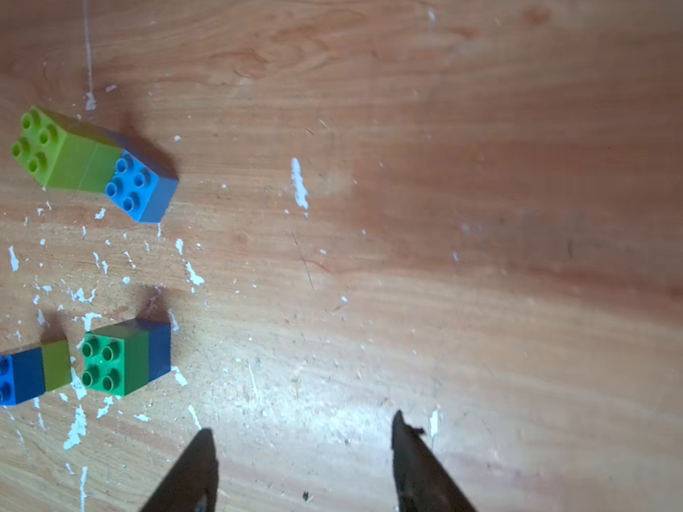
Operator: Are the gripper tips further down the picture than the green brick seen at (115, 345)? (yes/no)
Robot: Yes.
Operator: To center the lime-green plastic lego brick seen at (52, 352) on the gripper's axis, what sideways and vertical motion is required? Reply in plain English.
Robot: Aligning the claw with the lime-green plastic lego brick seen at (52, 352) in the gripper's frame takes 7.9 inches to the left and 4.1 inches down.
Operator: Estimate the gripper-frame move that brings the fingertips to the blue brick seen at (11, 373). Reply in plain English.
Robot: Measured from the fingertips in the end effector's frame, the blue brick seen at (11, 373) lies 8.2 inches to the left, 3.8 inches down and 4.7 inches forward.
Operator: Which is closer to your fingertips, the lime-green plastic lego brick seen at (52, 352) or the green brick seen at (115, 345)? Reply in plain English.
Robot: The hand is nearer to either the lime-green plastic lego brick seen at (52, 352) or the green brick seen at (115, 345), and that one is the green brick.
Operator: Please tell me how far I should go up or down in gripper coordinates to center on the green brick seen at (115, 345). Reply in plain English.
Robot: The up/down offset of the green brick seen at (115, 345) from the tool axis, in the tool frame, is 2.4 inches down.
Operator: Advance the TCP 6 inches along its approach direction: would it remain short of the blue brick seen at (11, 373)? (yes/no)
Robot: No.
